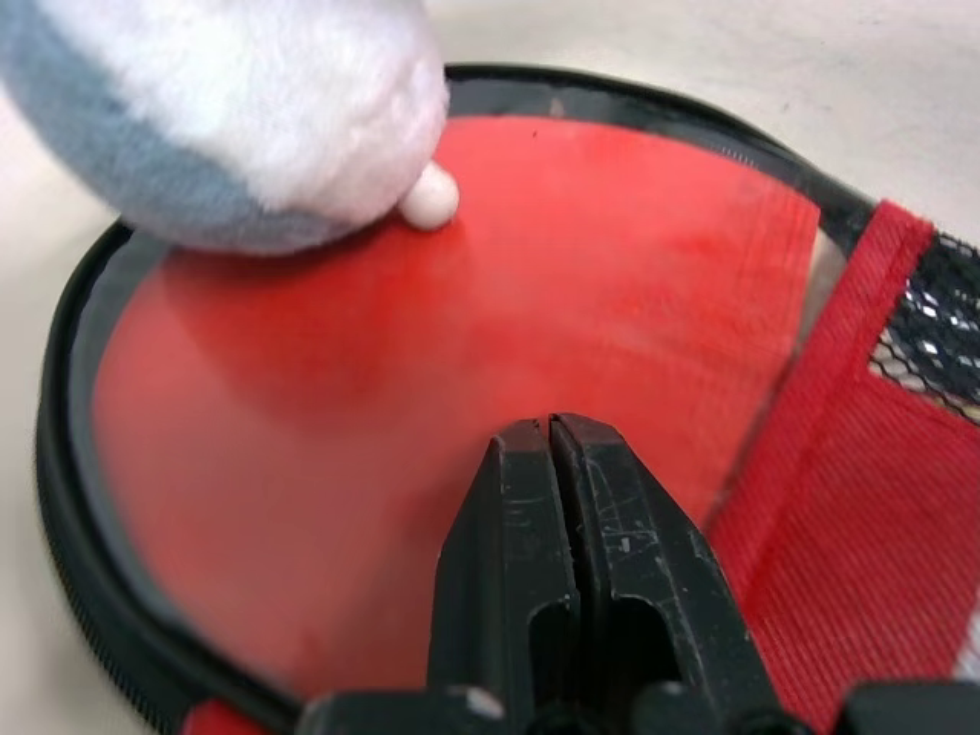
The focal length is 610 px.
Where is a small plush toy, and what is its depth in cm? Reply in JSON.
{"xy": [242, 126], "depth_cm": 8.9}
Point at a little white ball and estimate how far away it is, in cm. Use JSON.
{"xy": [431, 205], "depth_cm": 12.9}
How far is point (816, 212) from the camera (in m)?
0.13
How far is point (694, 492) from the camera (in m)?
0.10
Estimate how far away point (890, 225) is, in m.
0.12
